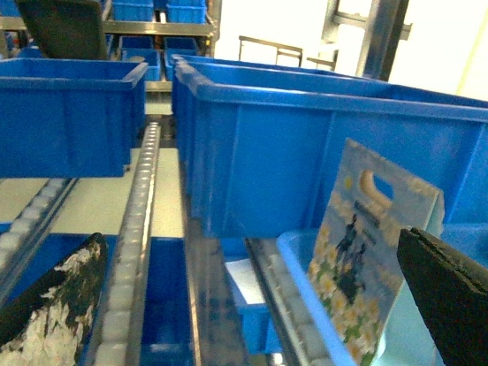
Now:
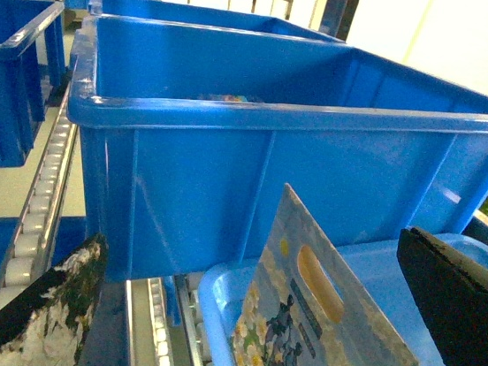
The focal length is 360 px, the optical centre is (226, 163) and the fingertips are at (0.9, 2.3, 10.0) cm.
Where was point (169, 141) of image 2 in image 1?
[261, 116]
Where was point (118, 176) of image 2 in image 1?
[225, 141]
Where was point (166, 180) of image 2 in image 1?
[257, 150]
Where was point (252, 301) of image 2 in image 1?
[323, 238]
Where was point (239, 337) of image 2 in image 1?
[312, 274]
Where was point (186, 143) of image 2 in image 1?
[272, 118]
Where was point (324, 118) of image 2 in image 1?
[373, 103]
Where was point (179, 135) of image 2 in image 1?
[269, 111]
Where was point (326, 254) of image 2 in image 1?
[379, 166]
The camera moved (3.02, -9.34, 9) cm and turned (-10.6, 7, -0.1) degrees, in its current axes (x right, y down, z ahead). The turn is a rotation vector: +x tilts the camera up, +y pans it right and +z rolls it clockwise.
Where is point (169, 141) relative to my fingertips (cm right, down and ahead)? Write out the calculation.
In image 1: (261, 116)
Lens distortion: small
Corrected for the turn = (261, 116) rotated by (10.6, -7, 0.1) degrees = (217, 46)
Disparity in y = 46 - 141 = -95 px
Pixels from centre = 46 - 163 = -117 px
Depth = (focal length * move down - pixels from centre * move ahead) / disparity = (360 * (-9.34) - (-117) * 9) / (-95) = (-3362.4 - (-1053)) / (-95) = -2309.4 / (-95) = 24.3 cm
Right of the camera = (x - centre x) * depth / focal length = (169 - 226) * 24.3 / 360 = -3.8 cm
Down from the camera = (y - centre y) * depth / focal length = (141 - 163) * 24.3 / 360 = -1.5 cm
Offset = (right, down, depth) - fingertips = (-3.8, -1.5, 24.3) - (0.9, 2.3, 10.0) = (-4.7, -3.8, 14.3) cm
If I closed now, would that point be between the fingertips? no
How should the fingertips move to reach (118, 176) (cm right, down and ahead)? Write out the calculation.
In image 1: (225, 141)
Lens distortion: small
Corrected for the turn = (225, 141) rotated by (10.6, -7, 0.1) degrees = (180, 72)
Disparity in y = 72 - 176 = -104 px
Pixels from centre = 72 - 163 = -91 px
Depth = (focal length * move down - pixels from centre * move ahead) / disparity = (360 * (-9.34) - (-91) * 9) / (-104) = (-3362.4 - (-819)) / (-104) = -2543.4 / (-104) = 24.5 cm
Right of the camera = (x - centre x) * depth / focal length = (118 - 226) * 24.5 / 360 = -7.3 cm
Down from the camera = (y - centre y) * depth / focal length = (176 - 163) * 24.5 / 360 = 0.9 cm
Offset = (right, down, depth) - fingertips = (-7.3, 0.9, 24.5) - (0.9, 2.3, 10.0) = (-8.2, -1.4, 14.5) cm
If I closed now, would that point be between the fingertips? no
